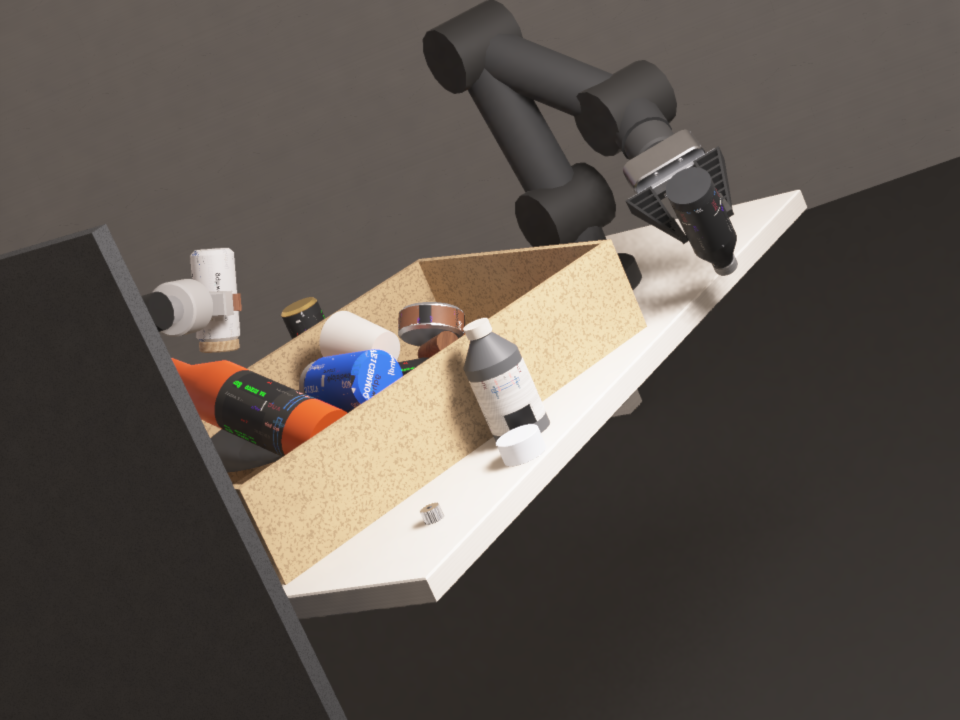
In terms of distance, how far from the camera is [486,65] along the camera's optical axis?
9.254 feet

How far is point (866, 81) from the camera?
566.2 centimetres

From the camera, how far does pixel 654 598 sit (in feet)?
12.90

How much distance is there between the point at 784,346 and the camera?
16.039 ft

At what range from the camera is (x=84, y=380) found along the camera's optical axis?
6.618ft

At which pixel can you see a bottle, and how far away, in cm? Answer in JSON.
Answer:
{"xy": [501, 381], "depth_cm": 246.7}

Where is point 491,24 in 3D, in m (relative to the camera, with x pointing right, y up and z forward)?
(0.015, 0.432, 2.824)

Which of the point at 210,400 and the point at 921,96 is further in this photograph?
the point at 921,96

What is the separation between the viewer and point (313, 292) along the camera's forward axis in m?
6.15

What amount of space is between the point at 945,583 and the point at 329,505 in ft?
4.78

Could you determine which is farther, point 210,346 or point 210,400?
point 210,346

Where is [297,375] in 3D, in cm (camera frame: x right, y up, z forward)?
(-23.7, -2.0, 285.2)

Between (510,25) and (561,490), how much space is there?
1933 mm

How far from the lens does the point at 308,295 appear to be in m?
6.16

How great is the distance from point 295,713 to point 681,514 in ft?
7.31

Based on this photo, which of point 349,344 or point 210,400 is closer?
point 210,400

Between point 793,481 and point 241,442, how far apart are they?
1.74 m

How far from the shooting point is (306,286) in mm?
6149
